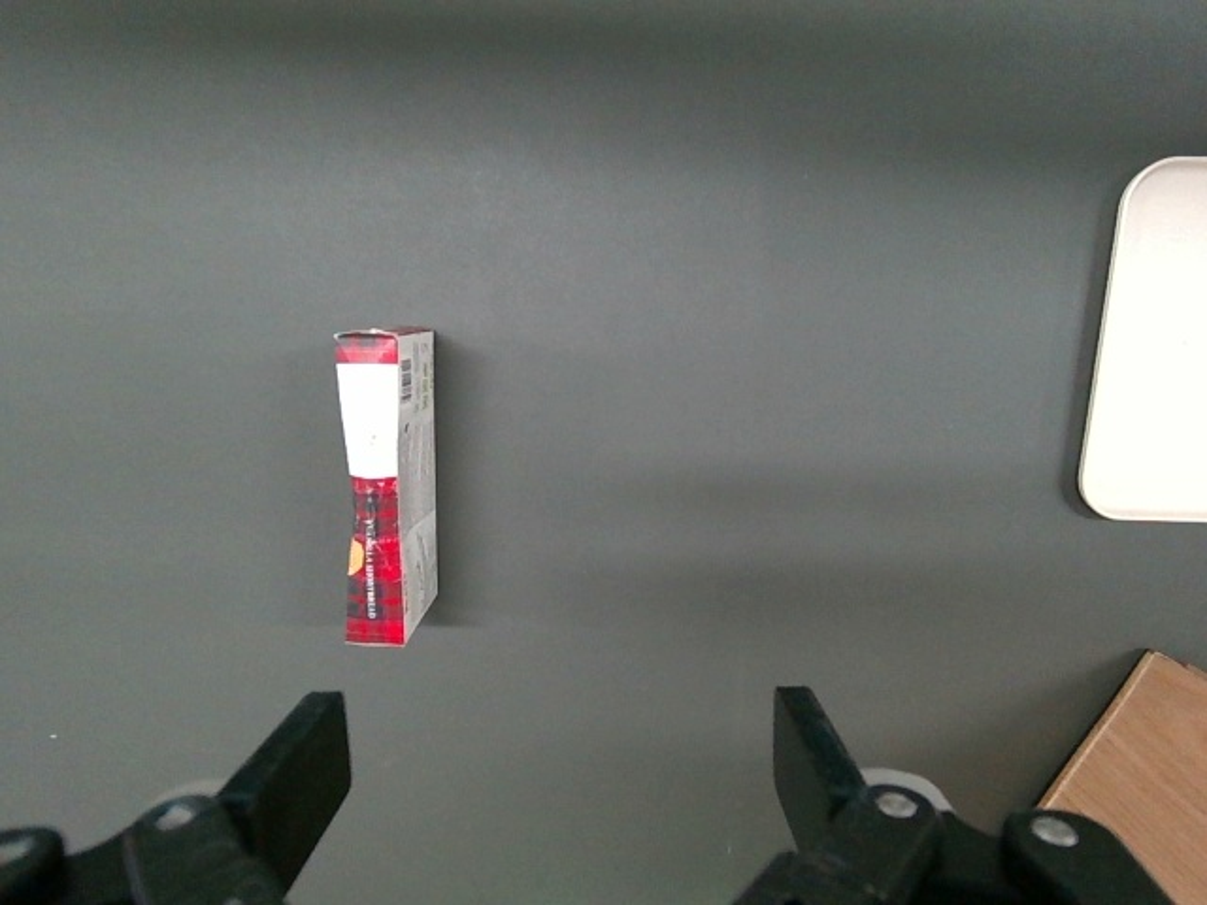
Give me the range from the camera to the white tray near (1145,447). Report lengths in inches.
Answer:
21.3 in
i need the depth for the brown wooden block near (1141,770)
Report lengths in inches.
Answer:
20.9 in
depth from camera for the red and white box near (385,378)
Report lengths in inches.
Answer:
16.8 in
